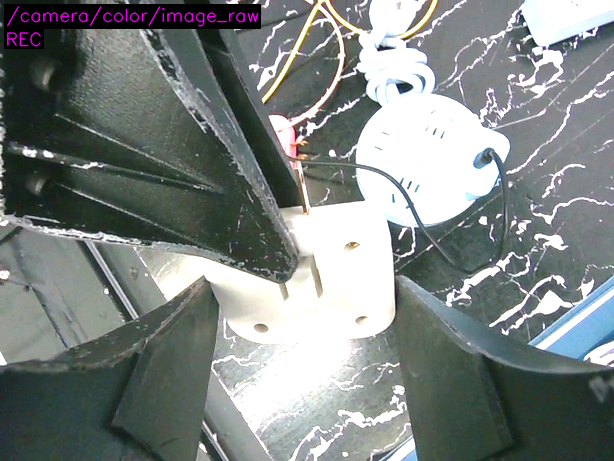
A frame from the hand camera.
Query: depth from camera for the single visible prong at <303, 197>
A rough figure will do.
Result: ~12 cm
